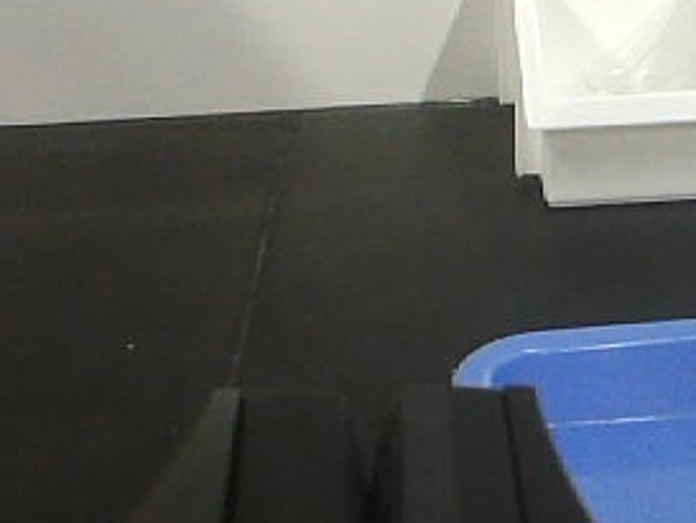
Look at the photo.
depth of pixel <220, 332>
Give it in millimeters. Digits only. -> 575
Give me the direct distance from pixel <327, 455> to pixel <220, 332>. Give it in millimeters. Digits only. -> 474
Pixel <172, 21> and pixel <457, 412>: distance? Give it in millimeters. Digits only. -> 767
